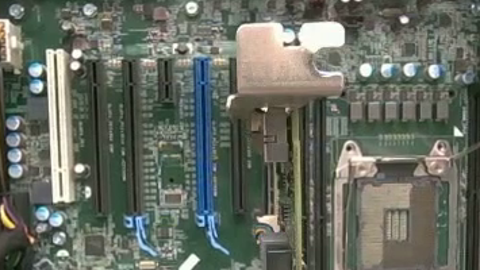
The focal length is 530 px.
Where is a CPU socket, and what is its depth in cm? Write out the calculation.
Location: (394, 201)
Endpoints: (333, 224), (456, 224)
Size in the image = 456 − 333 = 123 px
True size ≈ 7.7 cm
Depth = focal length × true size / size in the image = 530 × 7.7 / 123 = 33.2 cm
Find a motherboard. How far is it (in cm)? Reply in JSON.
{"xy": [153, 188], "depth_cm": 31.5}
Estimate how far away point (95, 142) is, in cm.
30.9
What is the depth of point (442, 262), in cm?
32.6
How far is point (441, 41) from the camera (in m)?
0.316
